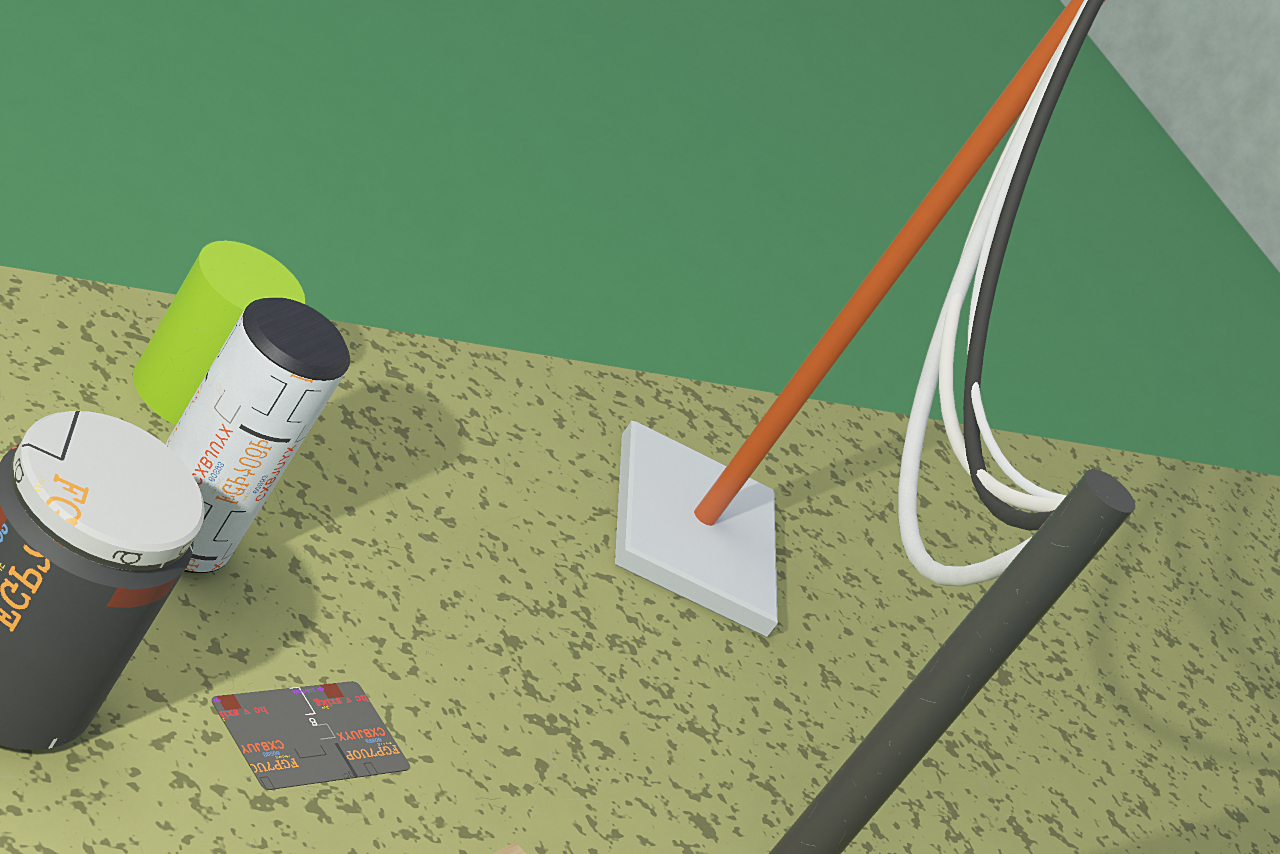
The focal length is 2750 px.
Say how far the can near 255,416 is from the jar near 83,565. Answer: 0.5 feet
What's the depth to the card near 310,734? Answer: 4.1 feet
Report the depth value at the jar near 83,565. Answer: 3.5 feet
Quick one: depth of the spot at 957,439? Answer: 4.1 feet
